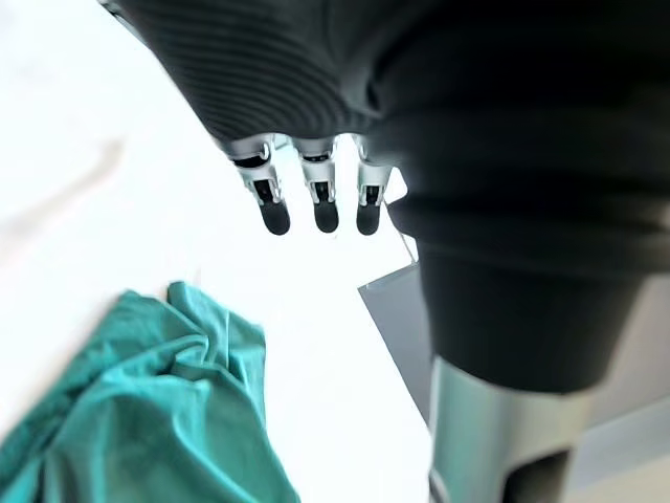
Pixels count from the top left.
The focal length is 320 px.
What distance separates the spot at (10, 427) from the camera in meters? Answer in JSON.
=> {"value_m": 0.168}
Estimate depth: the spot at (546, 462). Use meters. Answer in JSON.
=> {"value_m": 0.064}
How far into the scene is the spot at (268, 114), counting from the camera in meters? Answer in JSON.
=> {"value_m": 0.081}
Tell me the distance from the viewpoint to the spot at (451, 285). Use meters. Answer in JSON.
=> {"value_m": 0.063}
What distance is there between the spot at (268, 114) and the spot at (319, 75) in meters? Answer in JSON.
=> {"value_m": 0.019}
What depth does the camera see the spot at (427, 270) at in meters? Answer in JSON.
=> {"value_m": 0.067}
